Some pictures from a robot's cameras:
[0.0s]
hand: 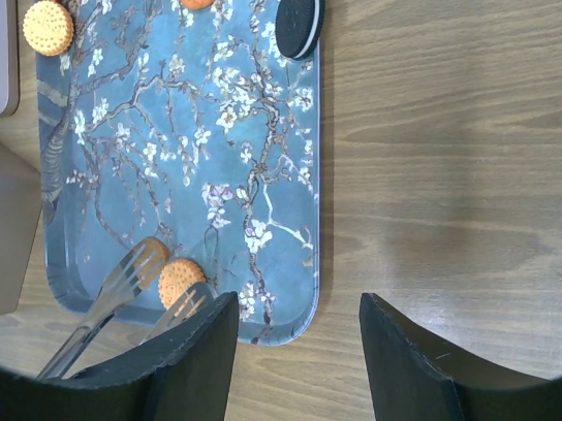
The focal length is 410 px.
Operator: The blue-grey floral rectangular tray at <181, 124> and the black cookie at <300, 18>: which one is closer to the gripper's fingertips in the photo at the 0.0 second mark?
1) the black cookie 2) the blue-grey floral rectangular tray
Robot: 1) the black cookie
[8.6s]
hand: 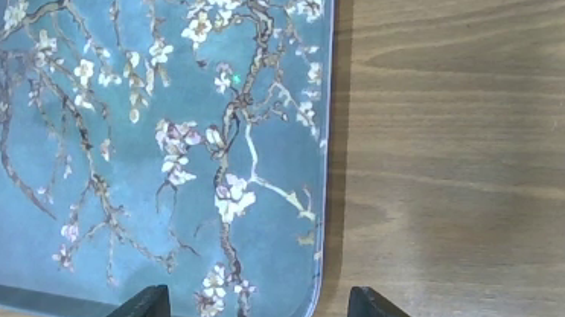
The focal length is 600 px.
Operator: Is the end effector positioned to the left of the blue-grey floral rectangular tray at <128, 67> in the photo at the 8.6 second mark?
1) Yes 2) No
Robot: 2) No
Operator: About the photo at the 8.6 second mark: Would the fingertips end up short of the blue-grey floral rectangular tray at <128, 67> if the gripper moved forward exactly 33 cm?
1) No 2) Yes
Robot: 1) No
